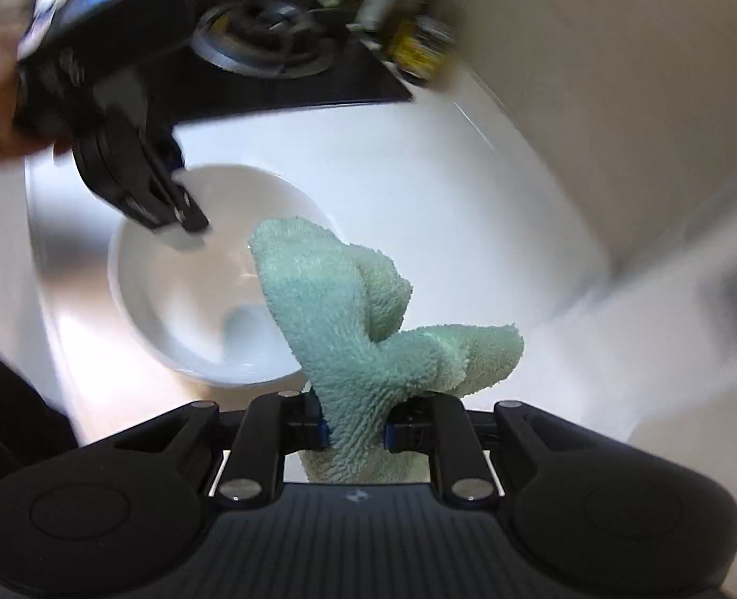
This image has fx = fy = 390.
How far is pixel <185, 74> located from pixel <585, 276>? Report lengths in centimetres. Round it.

58 centimetres.

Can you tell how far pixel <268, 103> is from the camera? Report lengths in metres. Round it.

0.39 metres.

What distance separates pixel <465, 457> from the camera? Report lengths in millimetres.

68 millimetres.

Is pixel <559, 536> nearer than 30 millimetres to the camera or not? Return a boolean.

False

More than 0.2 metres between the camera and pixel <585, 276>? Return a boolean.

True

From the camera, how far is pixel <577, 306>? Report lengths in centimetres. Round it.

40 centimetres.

